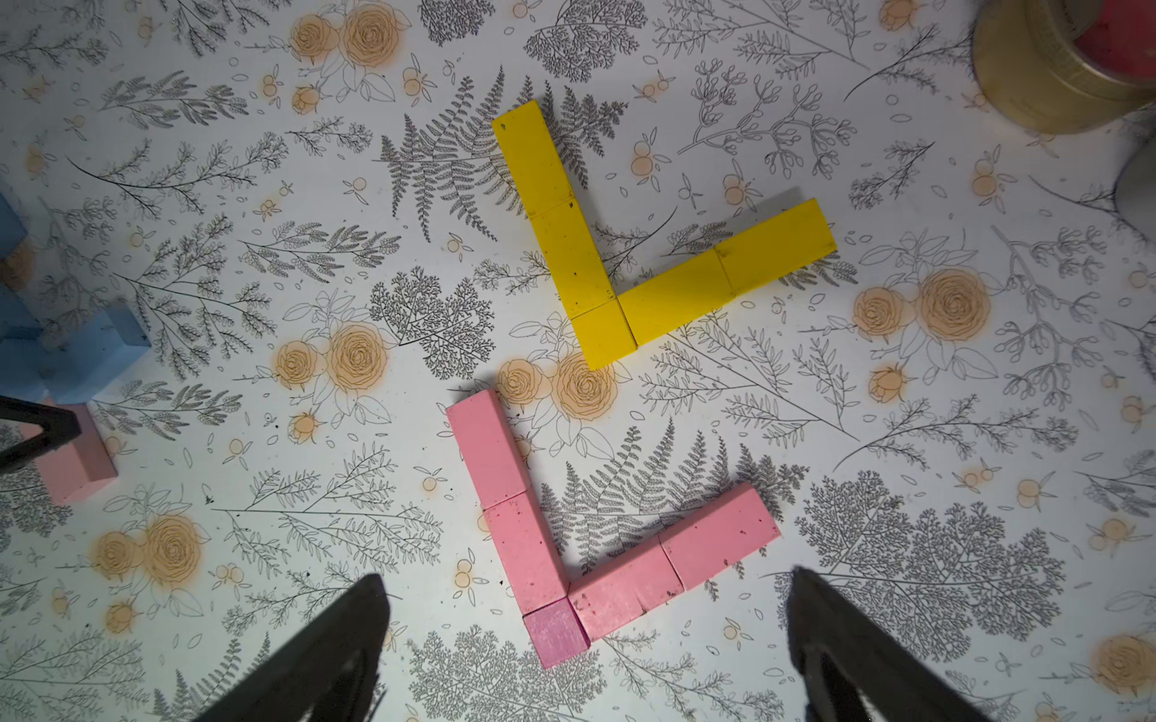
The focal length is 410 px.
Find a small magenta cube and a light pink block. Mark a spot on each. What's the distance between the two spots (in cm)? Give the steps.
Small magenta cube: pixel (556, 630), depth ≈ 23.4 cm
Light pink block: pixel (483, 434), depth ≈ 24.0 cm
Offset across the image ≈ 11.3 cm
Depth offset = 24.0 - 23.4 = 0.6 cm
Distance = sqrt(offset across the image^2 + depth offset^2) = sqrt(11.3^2 + 0.6^2) = 11.3 cm
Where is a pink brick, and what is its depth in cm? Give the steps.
Position in the image: (632, 582)
Edges: (577, 613), (670, 563)
Span in the image = sqrt((670 - 577)^2 + (613 - 563)^2) = 106 px
Real span ≈ 6.0 cm
Distance = focal length * real span / span in the image = 410 * 6.0 / 106 = 23.2 cm
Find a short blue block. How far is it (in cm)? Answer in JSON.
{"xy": [106, 344], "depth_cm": 26.1}
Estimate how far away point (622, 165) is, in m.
0.252
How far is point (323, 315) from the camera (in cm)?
26.6
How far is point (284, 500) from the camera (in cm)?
26.5
